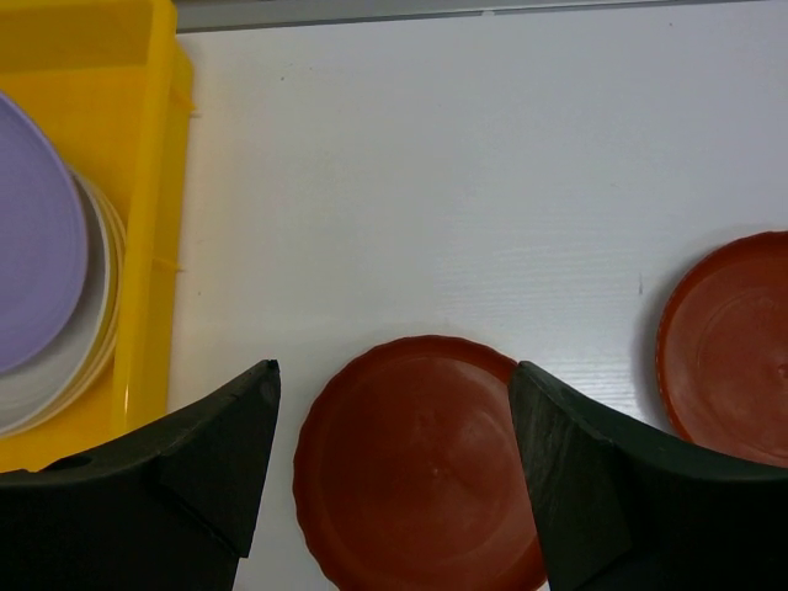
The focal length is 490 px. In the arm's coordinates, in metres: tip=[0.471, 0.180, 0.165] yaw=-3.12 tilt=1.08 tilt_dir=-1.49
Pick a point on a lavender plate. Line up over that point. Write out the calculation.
Lavender plate: at (42, 216)
Where the gripper would land: (426, 392)
Gap right in the picture ≈ -0.229 m
Gap up in the picture ≈ 0.106 m
Picture right, in the arm's axes = (cos(yaw), sin(yaw)) = (cos(-3.12), sin(-3.12)) = (-1.000, -0.022)
Picture up, in the arm's axes = (-sin(yaw), cos(yaw)) = (0.022, -1.000)
Move = gap right × picture right + gap up × picture up = -0.229 × (-1.000, -0.022) + 0.106 × (0.022, -1.000) = (0.231, -0.101) m
New position = tip + move = (0.471, 0.180) + (0.231, -0.101) = (0.702, 0.079) m
Length of the move = √(0.231² + (-0.101)²) = 0.252 m
Already lined up (within 0.02 m)? 0.252 ≥ 0.02, so no
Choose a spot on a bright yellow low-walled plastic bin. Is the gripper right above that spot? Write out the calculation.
Bright yellow low-walled plastic bin: at (96, 68)
Where the gripper would land: (426, 392)
Gap right in the picture ≈ -0.258 m
Gap up in the picture ≈ 0.257 m
Picture right, in the arm's axes = (cos(yaw), sin(yaw)) = (cos(-3.12), sin(-3.12)) = (-1.000, -0.022)
Picture up, in the arm's axes = (-sin(yaw), cos(yaw)) = (0.022, -1.000)
Move = gap right × picture right + gap up × picture up = -0.258 × (-1.000, -0.022) + 0.257 × (0.022, -1.000) = (0.264, -0.251) m
New position = tip + move = (0.471, 0.180) + (0.264, -0.251) = (0.735, -0.071) m
Length of the move = √(0.264² + (-0.251)²) = 0.364 m
Lined up (within 0.02 m)? 0.364 ≥ 0.02, so no
